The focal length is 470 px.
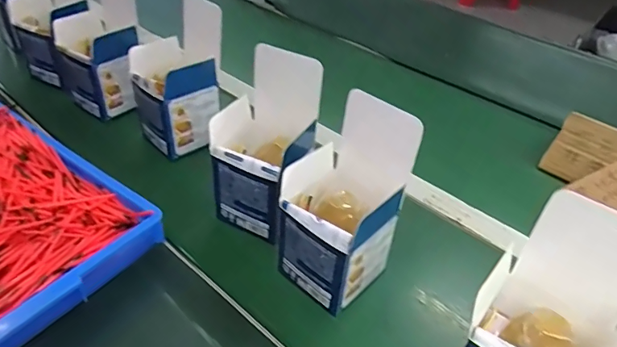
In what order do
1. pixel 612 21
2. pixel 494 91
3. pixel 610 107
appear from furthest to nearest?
pixel 612 21, pixel 494 91, pixel 610 107

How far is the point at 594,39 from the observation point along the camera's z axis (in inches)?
86.59

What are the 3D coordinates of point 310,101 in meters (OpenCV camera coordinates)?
(0.002, -0.076, 0.491)

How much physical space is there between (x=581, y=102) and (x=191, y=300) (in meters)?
1.044

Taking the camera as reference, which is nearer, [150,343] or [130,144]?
[150,343]

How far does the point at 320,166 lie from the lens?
44.9 centimetres

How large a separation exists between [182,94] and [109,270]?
23.6 centimetres

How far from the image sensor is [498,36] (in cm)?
115.8

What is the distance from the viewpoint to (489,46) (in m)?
1.184

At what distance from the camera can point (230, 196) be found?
1.644 ft

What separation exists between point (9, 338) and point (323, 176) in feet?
0.967

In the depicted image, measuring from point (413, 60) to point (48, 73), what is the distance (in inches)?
33.67

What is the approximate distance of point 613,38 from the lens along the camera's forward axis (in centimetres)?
216.7

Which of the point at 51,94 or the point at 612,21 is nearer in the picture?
the point at 51,94

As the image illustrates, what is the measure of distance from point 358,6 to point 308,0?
0.429ft

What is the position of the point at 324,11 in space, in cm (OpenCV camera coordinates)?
(3.8, -39.0, 112.4)

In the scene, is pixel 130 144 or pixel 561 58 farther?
pixel 561 58

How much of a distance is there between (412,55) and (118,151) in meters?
0.831

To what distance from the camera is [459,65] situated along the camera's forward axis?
124.1cm

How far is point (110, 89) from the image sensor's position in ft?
2.214

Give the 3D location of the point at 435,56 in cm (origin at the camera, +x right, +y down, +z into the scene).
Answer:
(33.5, -30.8, 123.0)

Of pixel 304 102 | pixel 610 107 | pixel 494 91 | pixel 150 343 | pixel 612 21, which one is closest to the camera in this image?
pixel 150 343

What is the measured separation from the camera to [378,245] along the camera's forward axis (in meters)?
0.435
